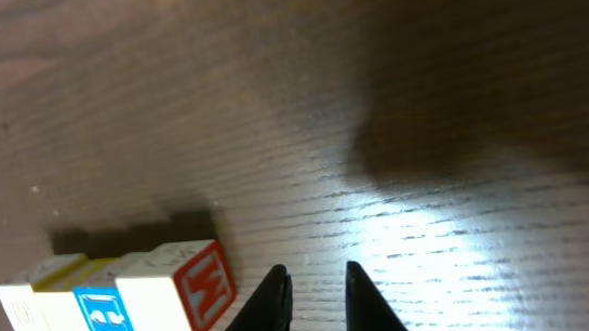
Query: Between the spot at [2, 145] and the spot at [128, 187], which is further from where the shot was taken?
[A] the spot at [128, 187]
[B] the spot at [2, 145]
Result: B
Query: the depth at the spot at [533, 12]?
[A] 17.7 cm
[B] 8.9 cm
[C] 4.5 cm
Result: B
Query: Which sits further from the lens, the spot at [41, 245] or the spot at [159, 8]?
[A] the spot at [41, 245]
[B] the spot at [159, 8]
Result: A
